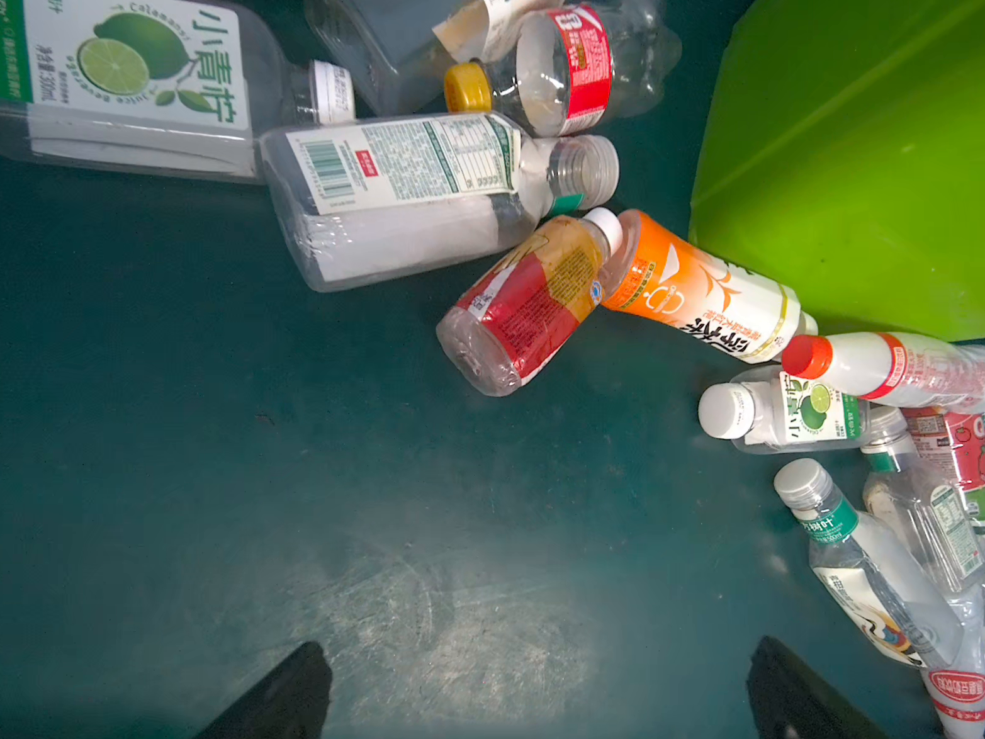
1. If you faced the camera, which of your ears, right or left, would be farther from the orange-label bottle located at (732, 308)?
right
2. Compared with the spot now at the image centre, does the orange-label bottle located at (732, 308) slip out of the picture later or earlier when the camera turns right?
later
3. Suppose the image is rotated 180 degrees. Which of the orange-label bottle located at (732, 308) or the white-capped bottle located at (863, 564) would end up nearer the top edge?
the white-capped bottle
